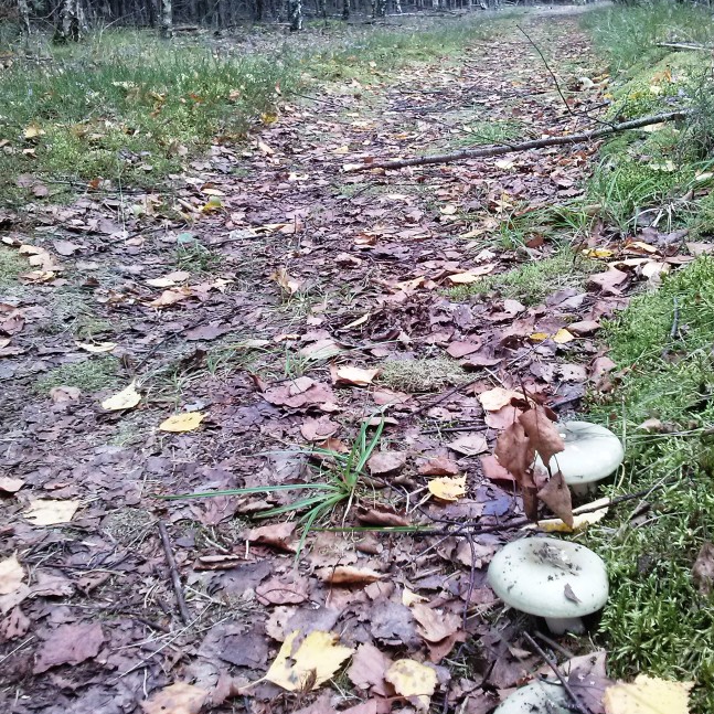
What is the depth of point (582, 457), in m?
0.635
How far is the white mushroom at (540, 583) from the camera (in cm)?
54.1
